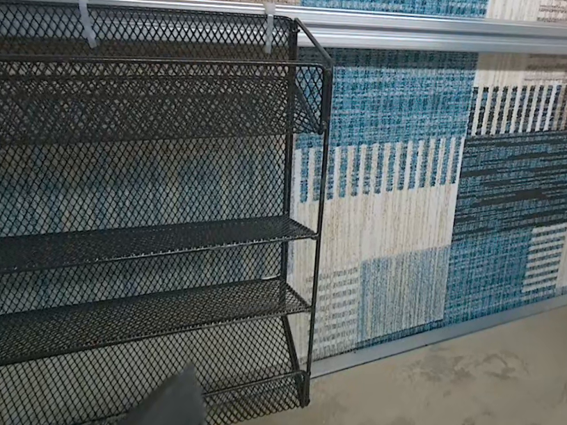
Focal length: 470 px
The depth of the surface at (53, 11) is 37 centimetres.
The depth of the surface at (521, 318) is 65 centimetres.
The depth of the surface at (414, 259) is 61 centimetres.
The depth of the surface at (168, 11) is 38 centimetres.
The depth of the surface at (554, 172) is 60 centimetres.
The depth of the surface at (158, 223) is 51 centimetres.
